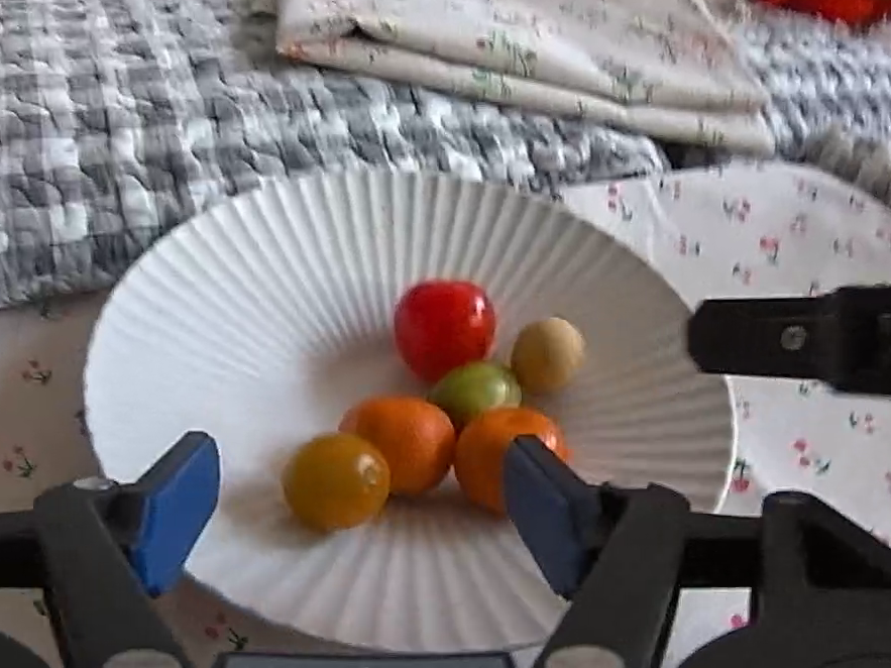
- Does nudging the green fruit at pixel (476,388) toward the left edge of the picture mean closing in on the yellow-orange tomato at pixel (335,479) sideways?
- yes
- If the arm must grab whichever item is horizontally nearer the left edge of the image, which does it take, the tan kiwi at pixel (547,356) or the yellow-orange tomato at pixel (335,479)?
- the yellow-orange tomato
